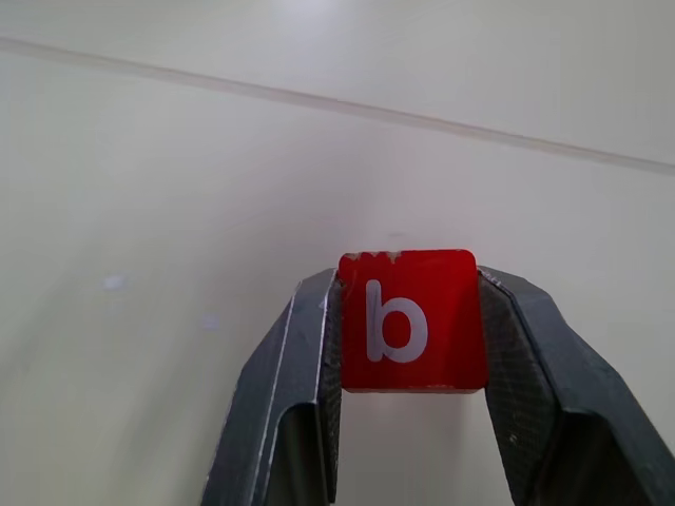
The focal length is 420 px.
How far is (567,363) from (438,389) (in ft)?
0.107

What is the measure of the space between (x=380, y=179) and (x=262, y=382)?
9.3 centimetres

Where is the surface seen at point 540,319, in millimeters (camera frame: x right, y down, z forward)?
(35, 11, 70)

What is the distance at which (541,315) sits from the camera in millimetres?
71

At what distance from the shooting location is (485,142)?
0.151 meters

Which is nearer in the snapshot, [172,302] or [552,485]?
[552,485]

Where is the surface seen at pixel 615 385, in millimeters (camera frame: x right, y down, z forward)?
(41, 19, 60)

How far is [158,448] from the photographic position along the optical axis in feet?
0.323

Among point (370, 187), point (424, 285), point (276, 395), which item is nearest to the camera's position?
point (276, 395)

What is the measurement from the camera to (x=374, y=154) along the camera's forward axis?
0.147 metres

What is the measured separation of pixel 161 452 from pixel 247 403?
2.08 inches

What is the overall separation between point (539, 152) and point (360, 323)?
3.95 inches

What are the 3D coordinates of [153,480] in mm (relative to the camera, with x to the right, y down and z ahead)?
(-41, 53, 95)

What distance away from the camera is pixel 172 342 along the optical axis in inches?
4.39

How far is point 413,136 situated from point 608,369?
10.9cm

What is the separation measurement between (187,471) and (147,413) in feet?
0.058

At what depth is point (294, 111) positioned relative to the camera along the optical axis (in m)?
0.158

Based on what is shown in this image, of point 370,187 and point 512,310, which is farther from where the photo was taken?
point 370,187

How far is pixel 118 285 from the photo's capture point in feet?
0.395

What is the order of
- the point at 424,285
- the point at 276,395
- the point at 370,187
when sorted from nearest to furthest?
the point at 276,395, the point at 424,285, the point at 370,187

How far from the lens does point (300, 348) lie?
69 millimetres

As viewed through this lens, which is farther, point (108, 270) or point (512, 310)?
point (108, 270)

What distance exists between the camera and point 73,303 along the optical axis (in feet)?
0.385
